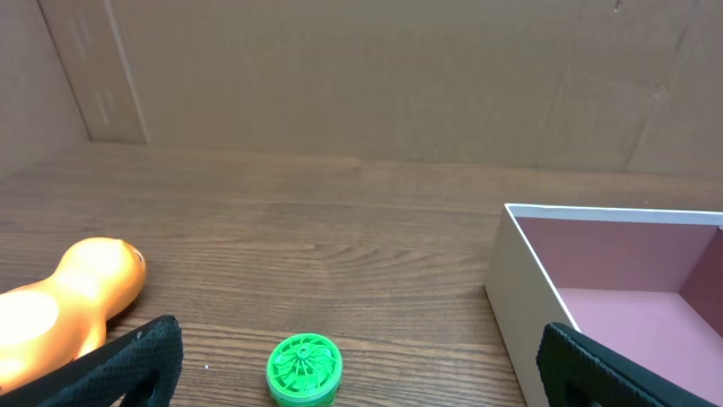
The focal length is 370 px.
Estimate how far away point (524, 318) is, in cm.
25.9
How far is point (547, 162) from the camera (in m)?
0.593
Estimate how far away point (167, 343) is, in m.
0.088
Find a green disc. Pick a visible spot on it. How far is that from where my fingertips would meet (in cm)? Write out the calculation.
Where the fingertips would meet: at (360, 334), depth ≈ 9.5 cm
Green disc: at (305, 366), depth ≈ 24.3 cm
Ahead = object depth - fingertip depth = 24.3 - 9.5 = 14.8 cm
Right of the fingertips ≈ -3.8 cm
Down from the fingertips ≈ 7.4 cm
Total distance = √(ahead² + right² + down²) = √(14.8² + (-3.8)² + 7.4²) = 17.0 cm
